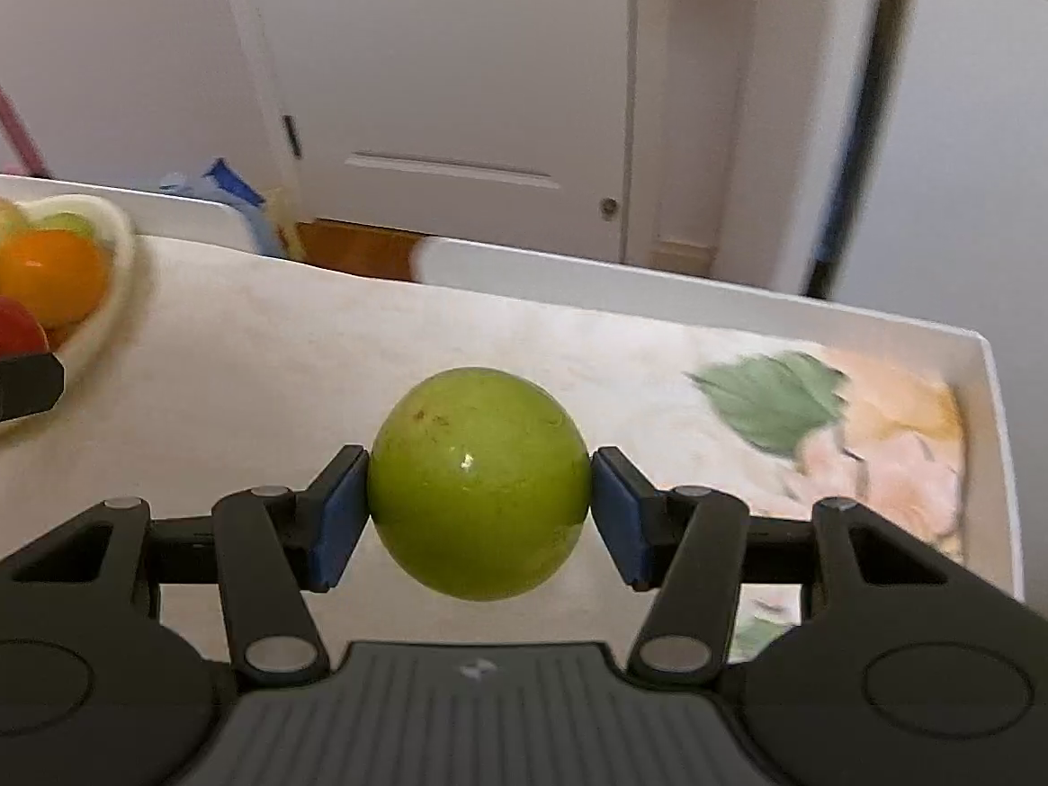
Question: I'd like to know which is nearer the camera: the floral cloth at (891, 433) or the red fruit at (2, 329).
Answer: red fruit

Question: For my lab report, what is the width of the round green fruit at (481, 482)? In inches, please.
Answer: 1.7

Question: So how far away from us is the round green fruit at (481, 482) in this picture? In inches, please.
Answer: 4.6

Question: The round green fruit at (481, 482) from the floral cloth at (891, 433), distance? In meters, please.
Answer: 0.215

